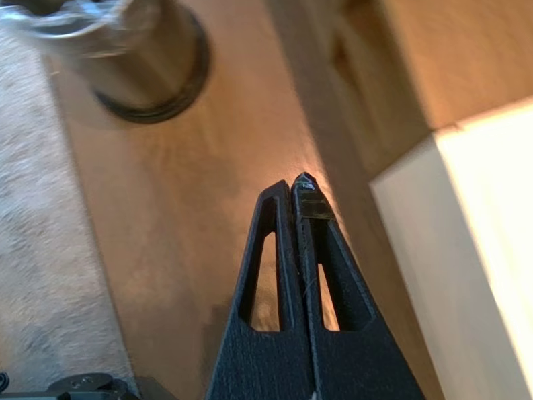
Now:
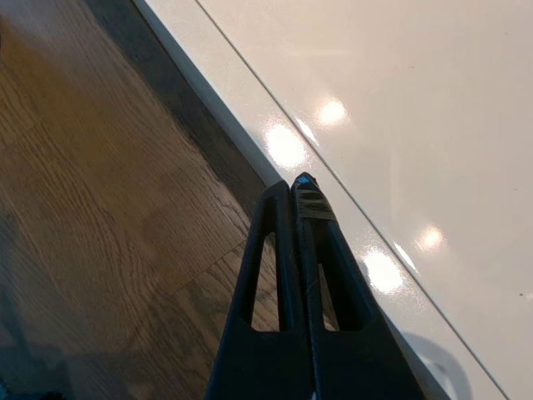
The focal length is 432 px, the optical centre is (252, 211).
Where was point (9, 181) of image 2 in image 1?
[182, 192]
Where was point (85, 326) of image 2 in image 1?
[206, 323]
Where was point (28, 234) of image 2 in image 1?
[184, 238]
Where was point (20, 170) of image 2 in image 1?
[194, 187]
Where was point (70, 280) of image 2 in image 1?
[206, 284]
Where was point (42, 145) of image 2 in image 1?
[217, 174]
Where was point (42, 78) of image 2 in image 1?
[234, 122]
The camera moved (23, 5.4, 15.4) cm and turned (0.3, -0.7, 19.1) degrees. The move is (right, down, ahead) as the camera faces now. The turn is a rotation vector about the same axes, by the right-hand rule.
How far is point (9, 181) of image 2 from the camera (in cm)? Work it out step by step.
Match in image 1: (182, 192)
Lens distortion: small
Corrected for the turn = (182, 192) rotated by (-0.3, 0.7, -19.1) degrees = (185, 217)
Parallax in x = 185 - 9 = 176 px
Pixels from centre = 185 - 252 = -67 px
Depth = (focal length * move right - pixels from centre * move ahead) / parallax = (432 * 23 - (-67) * 15.4) / 176 = (9936 - (-1031.8)) / 176 = 10967.8 / 176 = 62.3 cm
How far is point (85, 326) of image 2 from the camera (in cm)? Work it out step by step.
Match in image 1: (206, 323)
Lens distortion: small
Corrected for the turn = (206, 323) rotated by (-0.3, 0.7, -19.1) degrees = (251, 333)
Parallax in x = 251 - 85 = 166 px
Pixels from centre = 251 - 252 = -1 px
Depth = (focal length * move right - pixels from centre * move ahead) / parallax = (432 * 23 - (-1) * 15.4) / 166 = (9936 - (-15.4)) / 166 = 9951.4 / 166 = 59.9 cm
